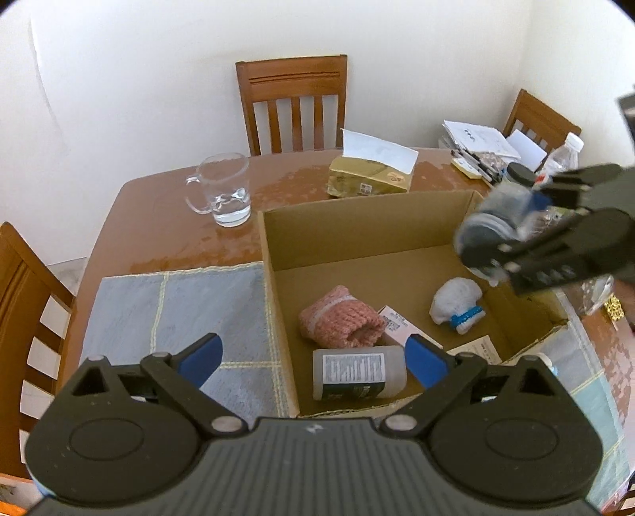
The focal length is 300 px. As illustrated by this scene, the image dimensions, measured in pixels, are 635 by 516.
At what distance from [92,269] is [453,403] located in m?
0.52

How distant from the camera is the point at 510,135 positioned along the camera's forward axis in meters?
1.07

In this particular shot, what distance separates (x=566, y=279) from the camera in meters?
0.11

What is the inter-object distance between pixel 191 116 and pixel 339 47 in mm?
592

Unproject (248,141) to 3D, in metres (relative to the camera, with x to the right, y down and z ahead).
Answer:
(-0.259, -0.492, 1.063)

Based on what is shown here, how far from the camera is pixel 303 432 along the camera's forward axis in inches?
2.24

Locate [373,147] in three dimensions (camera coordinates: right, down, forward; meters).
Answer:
(0.096, -0.196, 0.452)

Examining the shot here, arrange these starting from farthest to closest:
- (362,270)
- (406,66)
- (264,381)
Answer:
(406,66) > (362,270) > (264,381)

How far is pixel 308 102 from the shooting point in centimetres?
95.6

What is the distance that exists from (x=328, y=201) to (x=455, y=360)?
0.25 meters

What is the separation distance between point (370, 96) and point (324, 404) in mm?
1106

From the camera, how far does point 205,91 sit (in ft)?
2.83

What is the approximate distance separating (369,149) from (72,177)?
1260 millimetres

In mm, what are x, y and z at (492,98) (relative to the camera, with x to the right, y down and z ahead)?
(841, -801, 1048)

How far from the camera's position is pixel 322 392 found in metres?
0.24

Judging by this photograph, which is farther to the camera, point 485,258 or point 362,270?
point 362,270

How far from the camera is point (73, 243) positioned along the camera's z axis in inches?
46.56

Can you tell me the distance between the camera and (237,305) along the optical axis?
1.159 feet

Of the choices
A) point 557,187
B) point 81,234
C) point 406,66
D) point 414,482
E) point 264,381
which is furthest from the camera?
point 81,234

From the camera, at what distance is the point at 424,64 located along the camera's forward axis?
0.92 m

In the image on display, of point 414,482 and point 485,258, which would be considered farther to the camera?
point 485,258

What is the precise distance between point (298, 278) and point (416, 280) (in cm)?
16.0

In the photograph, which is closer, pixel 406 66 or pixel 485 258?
pixel 485 258
